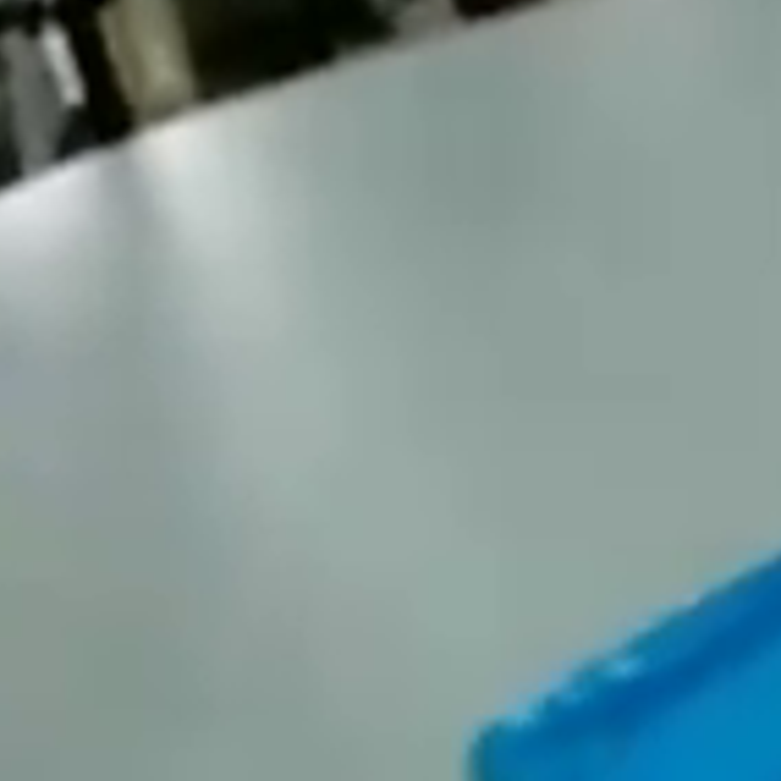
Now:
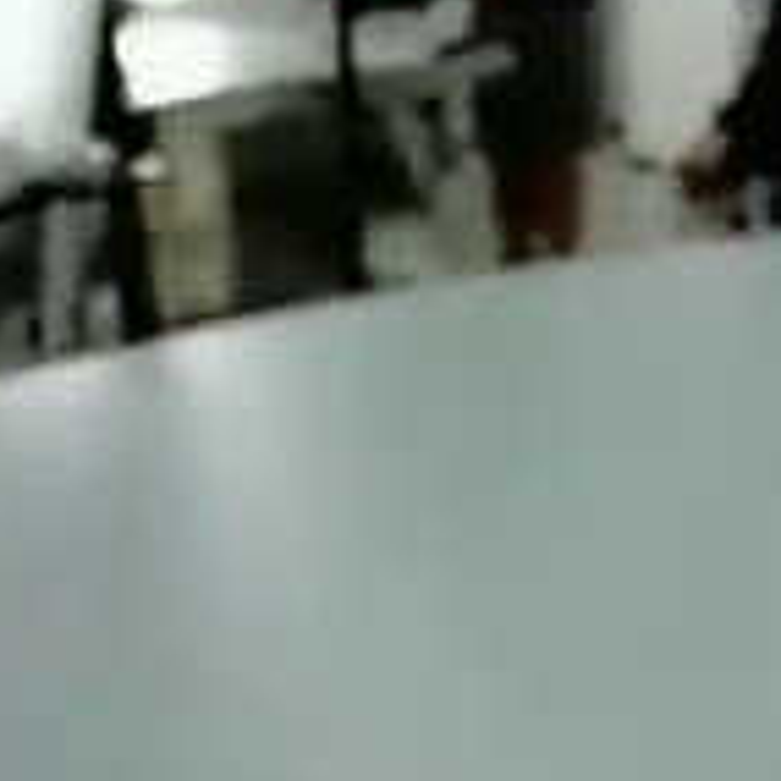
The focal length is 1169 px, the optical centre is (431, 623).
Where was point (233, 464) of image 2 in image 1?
[219, 234]
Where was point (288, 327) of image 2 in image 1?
[261, 102]
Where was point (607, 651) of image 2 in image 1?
[647, 300]
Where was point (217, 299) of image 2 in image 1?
hidden
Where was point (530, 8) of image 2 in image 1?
out of view
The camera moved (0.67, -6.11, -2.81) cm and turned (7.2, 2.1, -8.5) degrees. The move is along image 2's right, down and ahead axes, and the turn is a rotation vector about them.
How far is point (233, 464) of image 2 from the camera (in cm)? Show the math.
In image 1: (219, 234)
Lens distortion: too large to triangulate
Depth by eye ≈ 57.0 cm
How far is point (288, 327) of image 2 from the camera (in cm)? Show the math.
In image 1: (261, 102)
Lens distortion: too large to triangulate
Depth by eye ≈ 73.8 cm
